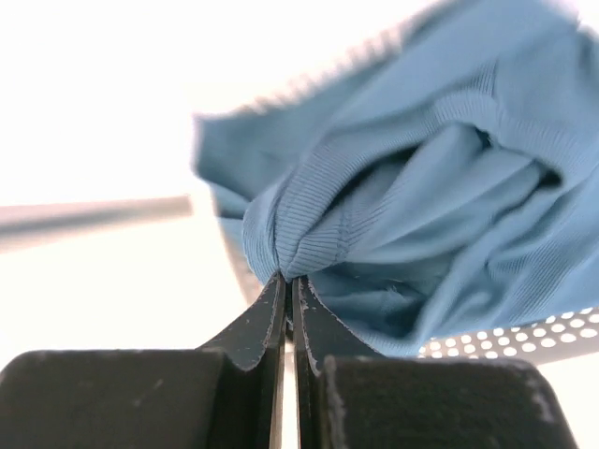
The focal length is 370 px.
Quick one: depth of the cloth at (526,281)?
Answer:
21.5 centimeters.
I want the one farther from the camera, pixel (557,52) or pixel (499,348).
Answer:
Pixel (499,348).
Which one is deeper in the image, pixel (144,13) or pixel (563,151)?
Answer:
Pixel (144,13).
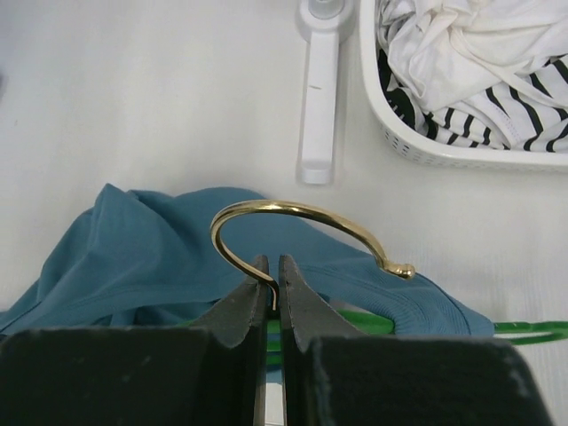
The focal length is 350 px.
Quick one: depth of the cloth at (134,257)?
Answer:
28.8 centimeters.
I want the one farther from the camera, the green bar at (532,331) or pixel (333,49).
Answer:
Pixel (333,49).
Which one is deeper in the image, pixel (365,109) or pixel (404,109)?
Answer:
Pixel (365,109).
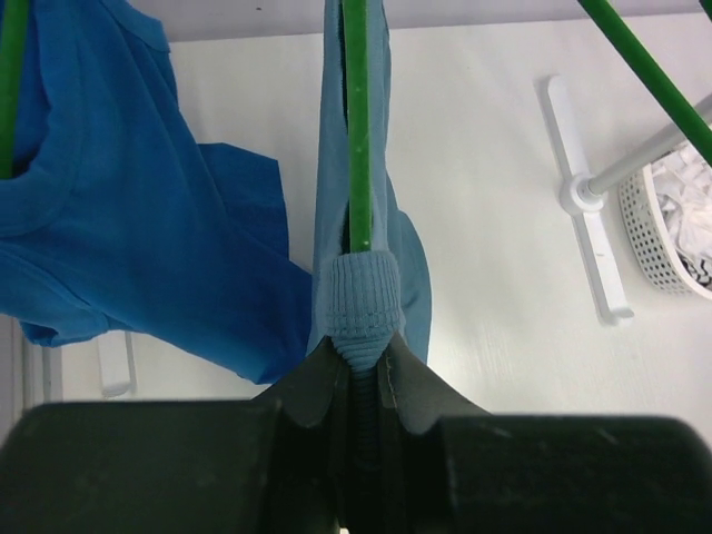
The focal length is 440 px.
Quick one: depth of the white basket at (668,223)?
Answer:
55.4 centimeters.
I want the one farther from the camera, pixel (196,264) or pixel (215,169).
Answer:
Pixel (215,169).
